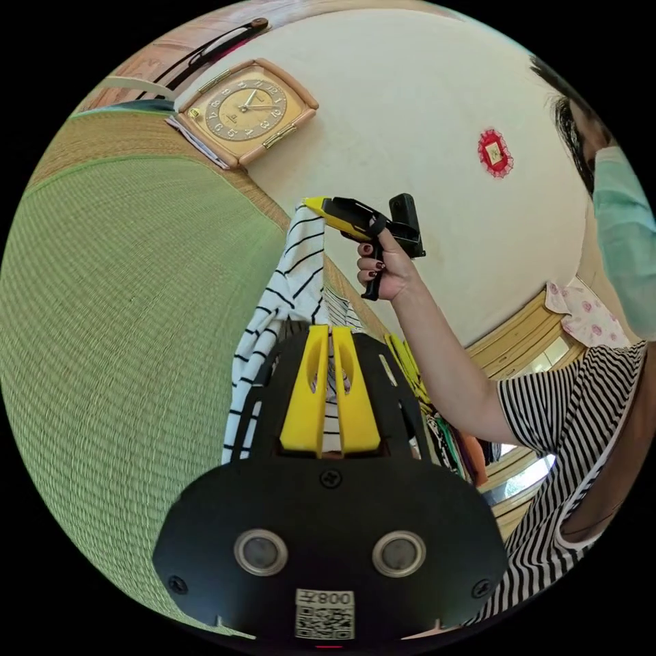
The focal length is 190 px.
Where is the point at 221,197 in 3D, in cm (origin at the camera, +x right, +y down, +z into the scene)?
(-22.1, -27.7, 29.6)

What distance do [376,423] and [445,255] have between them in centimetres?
105.8

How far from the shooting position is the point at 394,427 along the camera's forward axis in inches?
2.58

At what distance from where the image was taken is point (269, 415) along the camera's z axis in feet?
0.228

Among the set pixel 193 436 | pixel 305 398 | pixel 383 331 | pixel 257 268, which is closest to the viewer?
pixel 305 398

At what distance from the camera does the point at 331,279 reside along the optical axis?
0.628 metres

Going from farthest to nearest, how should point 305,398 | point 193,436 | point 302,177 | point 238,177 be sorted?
point 302,177
point 238,177
point 193,436
point 305,398

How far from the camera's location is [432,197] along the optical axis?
0.628m

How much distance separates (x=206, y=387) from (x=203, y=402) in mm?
13

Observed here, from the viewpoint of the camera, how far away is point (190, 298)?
15.6cm

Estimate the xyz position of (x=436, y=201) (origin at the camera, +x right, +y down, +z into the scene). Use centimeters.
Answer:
(46.1, -57.1, 64.2)

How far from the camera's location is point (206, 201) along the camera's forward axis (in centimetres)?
24.6

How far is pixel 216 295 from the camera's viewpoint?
7.42 inches

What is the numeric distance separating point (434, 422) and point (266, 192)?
1.160m

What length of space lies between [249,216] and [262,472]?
45.9 centimetres

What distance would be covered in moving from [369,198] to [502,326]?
1.597 metres

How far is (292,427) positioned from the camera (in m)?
0.067

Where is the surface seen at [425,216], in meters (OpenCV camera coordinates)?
(0.419, -0.513, 0.693)

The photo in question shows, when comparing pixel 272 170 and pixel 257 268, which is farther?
pixel 272 170

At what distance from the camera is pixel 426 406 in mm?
807

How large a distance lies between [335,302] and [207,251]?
36.9cm

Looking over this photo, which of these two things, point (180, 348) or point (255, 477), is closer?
point (255, 477)
